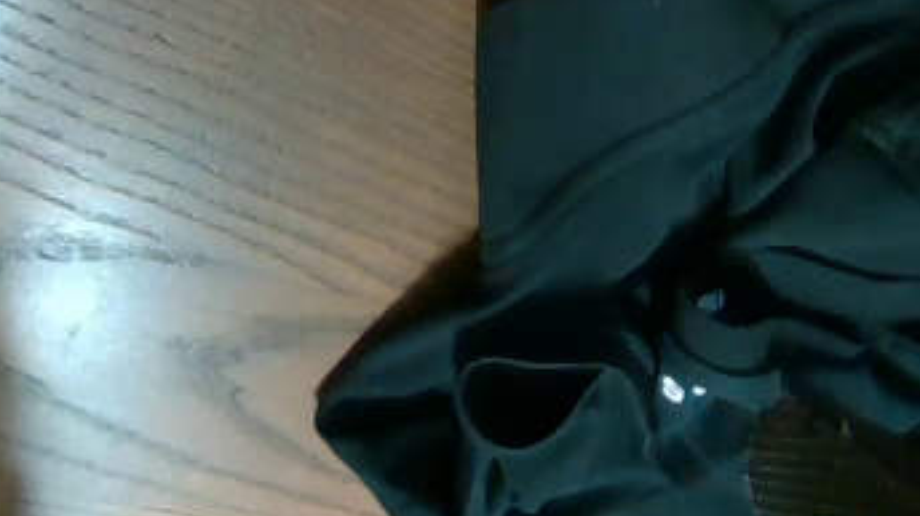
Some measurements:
- end effector approach distance the shirt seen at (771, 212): 16 centimetres
- the shirt left/right of gripper: right
